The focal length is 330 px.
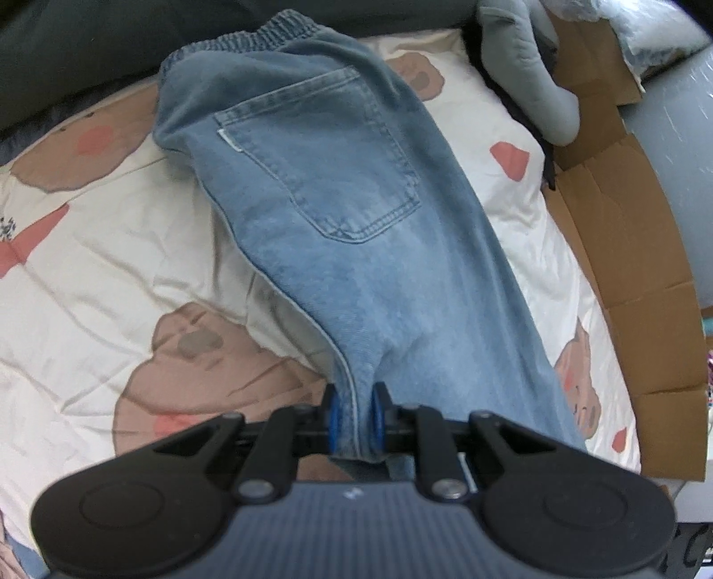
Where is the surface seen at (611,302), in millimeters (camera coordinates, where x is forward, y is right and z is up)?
(466, 469, 19)

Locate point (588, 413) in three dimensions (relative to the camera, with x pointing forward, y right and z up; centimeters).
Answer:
(32.3, 29.4, -12.7)

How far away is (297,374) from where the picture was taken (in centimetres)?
18.5

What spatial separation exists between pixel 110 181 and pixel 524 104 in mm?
433

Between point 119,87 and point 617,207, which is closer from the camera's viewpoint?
point 119,87

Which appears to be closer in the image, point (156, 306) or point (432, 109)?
point (156, 306)

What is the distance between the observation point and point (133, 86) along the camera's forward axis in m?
0.171

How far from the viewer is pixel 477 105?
291 millimetres

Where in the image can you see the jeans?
(321, 187)

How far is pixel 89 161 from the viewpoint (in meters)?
0.154

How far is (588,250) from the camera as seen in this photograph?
0.480 metres

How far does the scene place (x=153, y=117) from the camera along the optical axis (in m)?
0.179

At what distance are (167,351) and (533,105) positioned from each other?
0.446 m

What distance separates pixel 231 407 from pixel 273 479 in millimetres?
123

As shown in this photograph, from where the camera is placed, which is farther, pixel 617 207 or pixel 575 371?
pixel 617 207

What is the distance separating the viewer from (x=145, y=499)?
43 mm

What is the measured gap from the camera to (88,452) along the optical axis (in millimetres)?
118

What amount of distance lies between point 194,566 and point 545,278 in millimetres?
382
